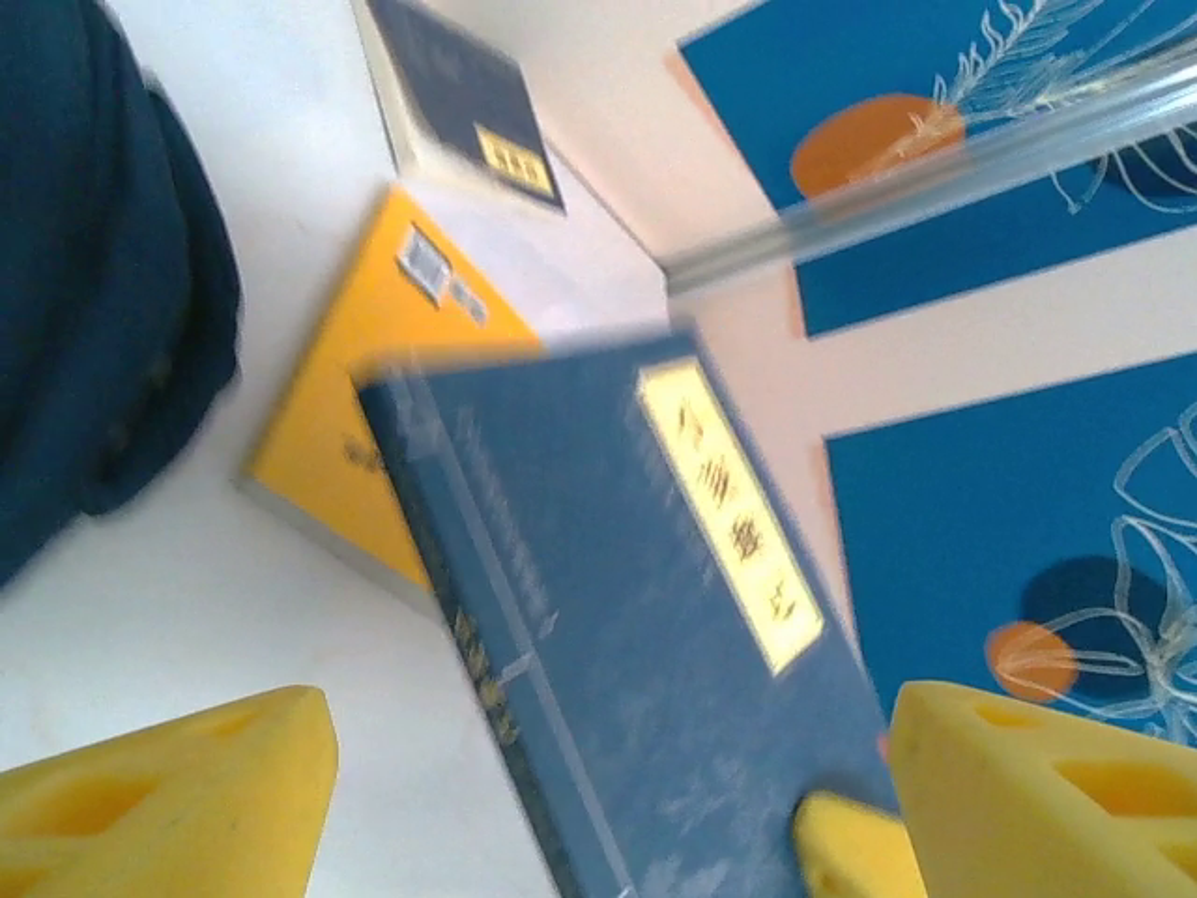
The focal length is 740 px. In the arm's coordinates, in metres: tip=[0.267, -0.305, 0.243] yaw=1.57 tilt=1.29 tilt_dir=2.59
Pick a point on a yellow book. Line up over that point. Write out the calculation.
Yellow book: pixel (337, 412)
Where the gripper would land: left of the picture
Offset right in the picture ≈ 0.104 m
Offset up in the picture ≈ 0.169 m
Picture right, in the arm's axes = (cos(yaw), sin(yaw)) = (cos(1.57), sin(1.57)) = (0.001, 1.000)
Picture up, in the arm's axes = (-sin(yaw), cos(yaw)) = (-1.000, 0.001)
Move = offset right × picture right + offset up × picture up = 0.104 × (0.001, 1.000) + 0.169 × (-1.000, 0.001) = (-0.169, 0.104) m
Goal = tip + move = (0.267, -0.305) + (-0.169, 0.104) = (0.098, -0.201) m
Length of the move = √((-0.169)² + 0.104²) = 0.198 m
Lined up already (within 0.02 m)? 0.198 ≥ 0.02, so no
